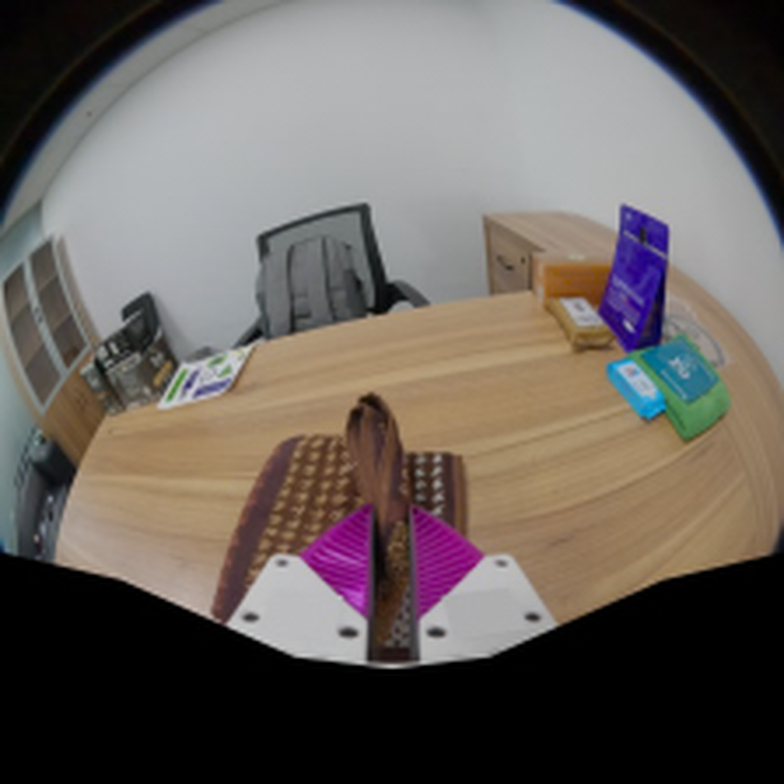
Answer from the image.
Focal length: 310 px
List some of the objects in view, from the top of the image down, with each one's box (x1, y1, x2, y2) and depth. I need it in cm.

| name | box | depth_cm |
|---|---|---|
| black office chair | [234, 203, 430, 346] | 89.9 |
| wooden drawer cabinet | [483, 214, 616, 294] | 84.9 |
| gray backpack | [256, 234, 368, 340] | 83.2 |
| orange box | [532, 252, 612, 308] | 39.0 |
| black office chair | [122, 294, 161, 350] | 135.4 |
| brown snack package | [546, 298, 612, 350] | 34.6 |
| white green booklet | [158, 346, 252, 410] | 47.8 |
| blue packet | [606, 360, 665, 420] | 26.1 |

